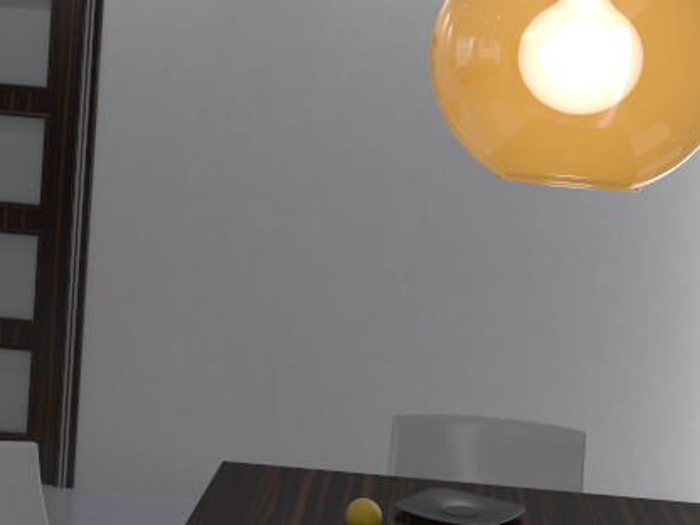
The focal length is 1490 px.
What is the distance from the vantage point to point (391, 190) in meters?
5.66

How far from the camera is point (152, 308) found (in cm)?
576

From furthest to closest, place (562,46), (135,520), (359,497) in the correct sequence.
1. (135,520)
2. (359,497)
3. (562,46)

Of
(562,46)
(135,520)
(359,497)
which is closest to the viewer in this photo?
(562,46)

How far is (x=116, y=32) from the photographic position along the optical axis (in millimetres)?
5657

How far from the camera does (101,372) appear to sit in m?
5.80

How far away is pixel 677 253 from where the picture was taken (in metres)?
5.63

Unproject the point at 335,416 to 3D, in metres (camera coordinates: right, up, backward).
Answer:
(-0.05, -0.59, -5.77)

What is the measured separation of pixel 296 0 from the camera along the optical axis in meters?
5.61

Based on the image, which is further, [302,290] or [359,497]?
[302,290]

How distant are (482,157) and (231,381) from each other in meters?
4.13

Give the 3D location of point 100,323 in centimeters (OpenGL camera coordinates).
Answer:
(-96, -24, -578)

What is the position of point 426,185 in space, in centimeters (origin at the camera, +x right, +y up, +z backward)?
(29, 29, -565)

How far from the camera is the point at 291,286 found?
5.72 meters

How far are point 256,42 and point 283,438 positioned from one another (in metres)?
1.52

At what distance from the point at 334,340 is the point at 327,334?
0.04 meters

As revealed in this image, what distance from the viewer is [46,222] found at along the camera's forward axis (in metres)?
5.77

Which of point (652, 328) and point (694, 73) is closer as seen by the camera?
point (694, 73)

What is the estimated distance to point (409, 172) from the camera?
18.5ft

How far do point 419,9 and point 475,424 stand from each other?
2.18m

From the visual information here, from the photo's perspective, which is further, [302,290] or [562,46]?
[302,290]

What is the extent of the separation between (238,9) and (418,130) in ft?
2.67

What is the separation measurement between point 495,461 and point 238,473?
91cm
